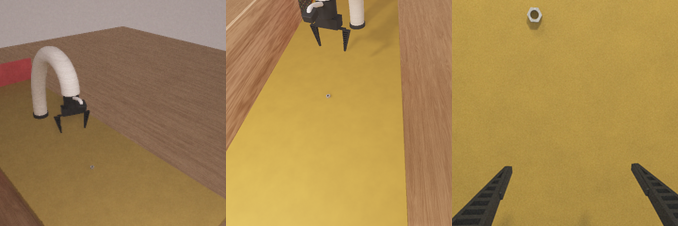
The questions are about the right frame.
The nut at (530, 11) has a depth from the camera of 26.3 cm.
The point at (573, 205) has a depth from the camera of 36.2 cm.
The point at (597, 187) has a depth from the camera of 35.4 cm.
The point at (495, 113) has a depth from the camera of 30.9 cm.
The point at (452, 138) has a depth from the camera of 31.9 cm.
